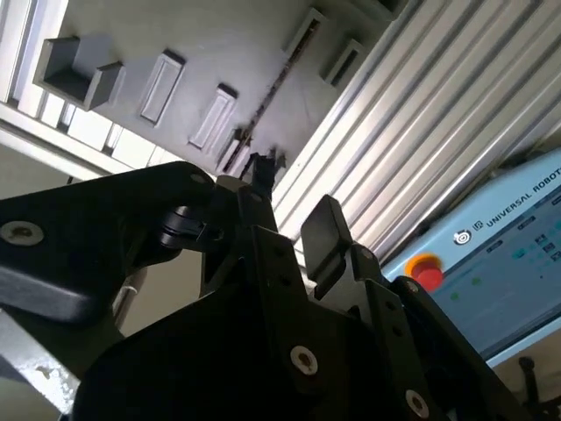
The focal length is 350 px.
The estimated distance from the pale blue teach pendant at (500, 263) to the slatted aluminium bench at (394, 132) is 7 inches.
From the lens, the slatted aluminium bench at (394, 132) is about 12 inches away.
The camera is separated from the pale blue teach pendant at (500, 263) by 14 inches.
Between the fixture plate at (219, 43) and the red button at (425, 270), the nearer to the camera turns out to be the fixture plate.
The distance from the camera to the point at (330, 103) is 11 inches.
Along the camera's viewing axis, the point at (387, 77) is 11 inches out.
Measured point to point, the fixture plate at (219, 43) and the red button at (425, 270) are 11 inches apart.
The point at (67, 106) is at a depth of 11 inches.
